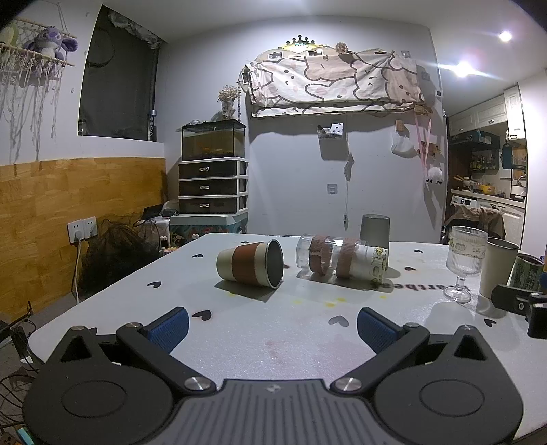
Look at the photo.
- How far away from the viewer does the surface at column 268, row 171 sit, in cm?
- Roughly 133.5 cm.
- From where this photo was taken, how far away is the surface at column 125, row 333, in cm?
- The camera is 8.3 cm from the surface at column 125, row 333.
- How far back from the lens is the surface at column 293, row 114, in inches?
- The depth is 46.8 in.
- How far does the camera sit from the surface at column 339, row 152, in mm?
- About 1226 mm.
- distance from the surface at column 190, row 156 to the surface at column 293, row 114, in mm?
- Best guess: 576 mm.
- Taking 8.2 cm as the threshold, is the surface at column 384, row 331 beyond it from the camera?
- yes
